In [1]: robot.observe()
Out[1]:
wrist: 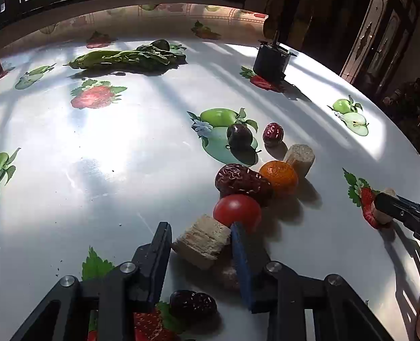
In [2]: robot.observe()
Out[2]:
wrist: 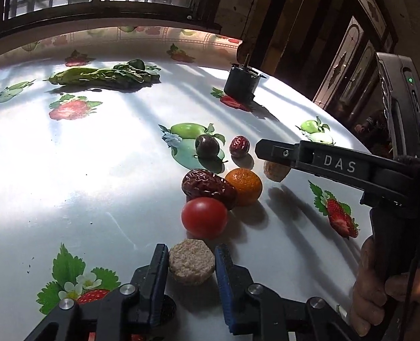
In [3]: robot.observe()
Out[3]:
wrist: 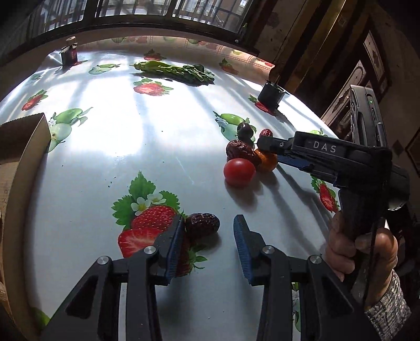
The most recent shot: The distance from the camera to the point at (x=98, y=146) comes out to fourteen centimetres.
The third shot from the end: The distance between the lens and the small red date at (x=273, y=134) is twenty centimetres.
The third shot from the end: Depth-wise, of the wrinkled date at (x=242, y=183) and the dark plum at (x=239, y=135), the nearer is the wrinkled date.
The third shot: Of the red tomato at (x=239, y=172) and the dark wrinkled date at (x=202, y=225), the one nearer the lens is the dark wrinkled date.
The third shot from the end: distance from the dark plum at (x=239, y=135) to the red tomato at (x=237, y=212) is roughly eight centimetres
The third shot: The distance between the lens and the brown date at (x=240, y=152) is seventeen centimetres.
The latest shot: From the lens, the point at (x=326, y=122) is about two hundred sixteen centimetres away.
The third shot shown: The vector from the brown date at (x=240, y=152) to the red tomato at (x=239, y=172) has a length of three centimetres.
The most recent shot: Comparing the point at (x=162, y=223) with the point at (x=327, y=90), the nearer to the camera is the point at (x=162, y=223).
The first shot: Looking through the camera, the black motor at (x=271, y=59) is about thirty-one centimetres away.
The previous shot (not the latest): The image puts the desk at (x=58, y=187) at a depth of thirteen centimetres.
